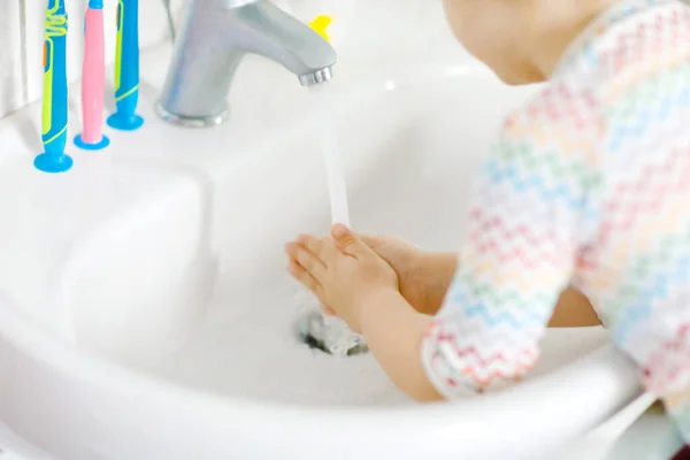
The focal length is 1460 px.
Input: How far are the sink drain located at column 329, row 336 and the spot at column 449, row 62 from each other?
Output: 10.2 in
Input: What's the camera's distance to the spot at column 447, row 237?
Output: 46.5 in
Input: Which of the spot at column 151, row 120 or the spot at column 449, row 62 is the shorter distance from the camera?
Output: the spot at column 151, row 120
Input: How much distance separates the camera from the sink drain located at column 329, row 336?
Output: 41.8 in
Input: What's the depth to the spot at column 60, row 197?
Output: 36.4 in
